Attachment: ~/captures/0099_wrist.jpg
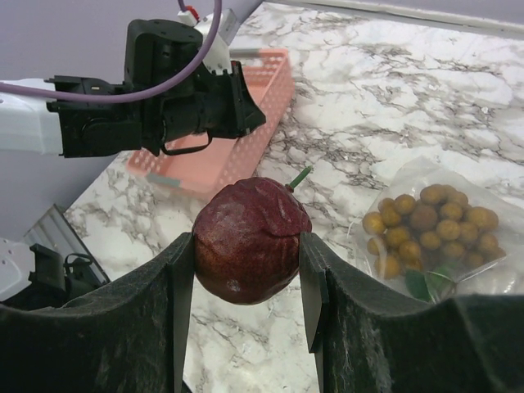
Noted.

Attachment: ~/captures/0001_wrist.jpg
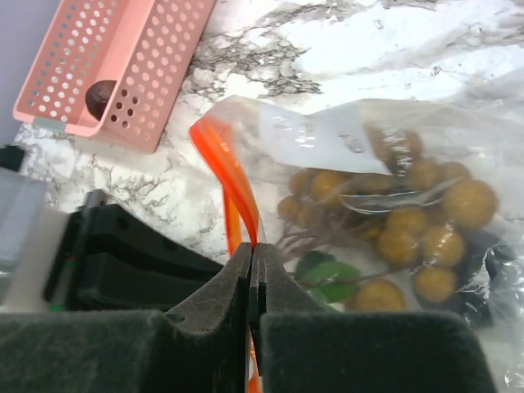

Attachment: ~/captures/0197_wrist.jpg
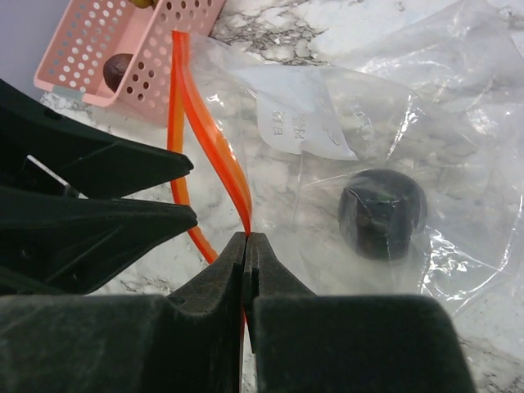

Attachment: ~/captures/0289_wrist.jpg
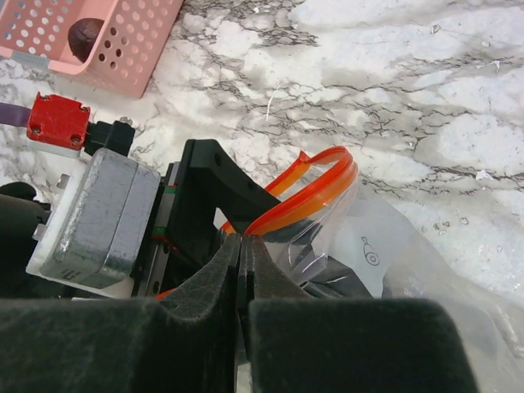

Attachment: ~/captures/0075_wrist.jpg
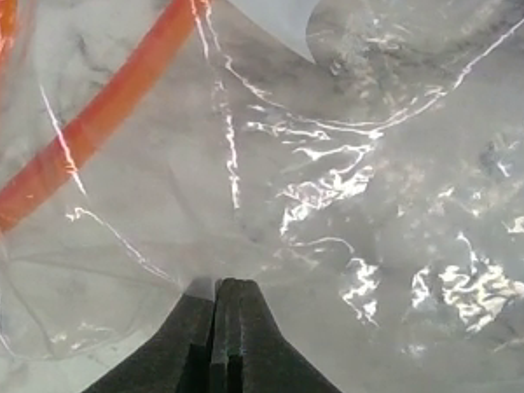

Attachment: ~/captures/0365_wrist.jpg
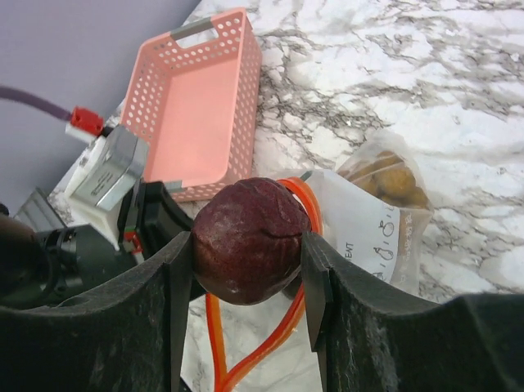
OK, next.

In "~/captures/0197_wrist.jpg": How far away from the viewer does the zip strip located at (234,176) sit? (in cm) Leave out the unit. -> 13.8
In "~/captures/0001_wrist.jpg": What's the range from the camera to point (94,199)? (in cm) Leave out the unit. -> 20.2
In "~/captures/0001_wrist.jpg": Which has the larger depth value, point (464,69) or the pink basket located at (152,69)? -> pink basket located at (152,69)
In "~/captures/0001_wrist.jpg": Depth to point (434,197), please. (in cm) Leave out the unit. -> 25.0
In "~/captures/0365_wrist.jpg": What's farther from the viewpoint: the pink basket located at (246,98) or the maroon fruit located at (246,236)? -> pink basket
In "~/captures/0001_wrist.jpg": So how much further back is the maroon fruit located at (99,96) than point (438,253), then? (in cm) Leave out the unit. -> 20.8
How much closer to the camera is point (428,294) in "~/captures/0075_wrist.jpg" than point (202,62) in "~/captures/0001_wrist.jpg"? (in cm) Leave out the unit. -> 21.0
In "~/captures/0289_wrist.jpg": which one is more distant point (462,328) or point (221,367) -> point (462,328)
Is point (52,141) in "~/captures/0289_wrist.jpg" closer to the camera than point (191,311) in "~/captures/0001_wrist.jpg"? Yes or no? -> no
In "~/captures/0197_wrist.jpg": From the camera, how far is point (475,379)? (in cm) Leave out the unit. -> 20.8
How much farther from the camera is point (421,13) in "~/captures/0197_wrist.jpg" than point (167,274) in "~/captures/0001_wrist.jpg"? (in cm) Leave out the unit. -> 8.6
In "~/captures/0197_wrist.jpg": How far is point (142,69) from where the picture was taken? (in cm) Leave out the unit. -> 35.1
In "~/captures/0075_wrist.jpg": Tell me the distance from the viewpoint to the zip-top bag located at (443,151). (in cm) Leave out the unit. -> 24.0
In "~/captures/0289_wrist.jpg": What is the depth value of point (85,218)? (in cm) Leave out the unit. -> 10.3
